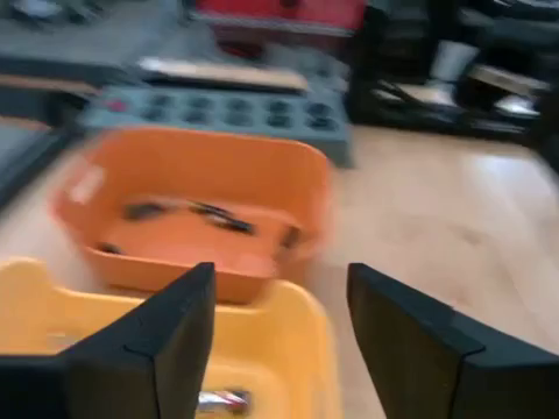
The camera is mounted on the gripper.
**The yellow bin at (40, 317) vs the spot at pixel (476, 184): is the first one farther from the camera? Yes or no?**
No.

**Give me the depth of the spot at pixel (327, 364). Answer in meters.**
0.18 meters.

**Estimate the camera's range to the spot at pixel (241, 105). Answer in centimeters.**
48 centimeters.

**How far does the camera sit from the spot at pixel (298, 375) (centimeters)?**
22 centimeters.

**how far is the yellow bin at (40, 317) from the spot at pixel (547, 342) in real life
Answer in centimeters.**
37 centimeters.

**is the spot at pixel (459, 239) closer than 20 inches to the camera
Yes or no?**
Yes.

